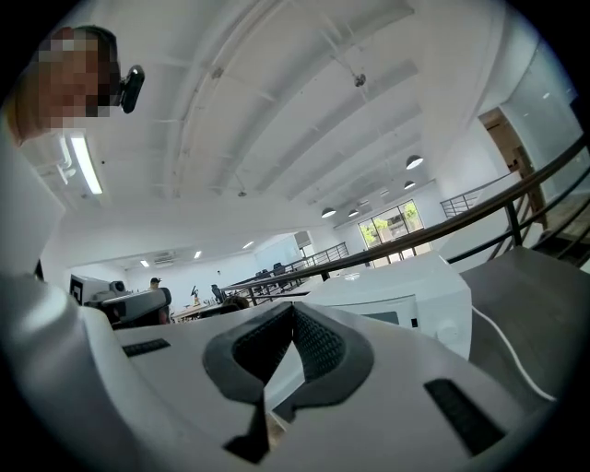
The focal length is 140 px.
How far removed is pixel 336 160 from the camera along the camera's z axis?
398.1cm

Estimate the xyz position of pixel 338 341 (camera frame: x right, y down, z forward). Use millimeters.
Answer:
(22, 55, 60)

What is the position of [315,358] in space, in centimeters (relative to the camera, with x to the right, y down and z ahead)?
(1.3, 8.1, 7.4)

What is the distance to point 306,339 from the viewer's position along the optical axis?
8.5 centimetres

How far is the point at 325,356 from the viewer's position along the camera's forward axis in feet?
0.218

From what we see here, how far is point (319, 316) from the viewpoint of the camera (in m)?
0.082

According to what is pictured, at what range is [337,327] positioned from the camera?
0.223 feet

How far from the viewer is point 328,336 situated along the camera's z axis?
0.220 ft

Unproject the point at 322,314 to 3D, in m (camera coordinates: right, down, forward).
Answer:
(0.017, 0.052, 0.084)

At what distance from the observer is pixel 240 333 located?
0.214 ft

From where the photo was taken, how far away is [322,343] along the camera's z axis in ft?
0.232

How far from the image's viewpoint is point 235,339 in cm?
6.0
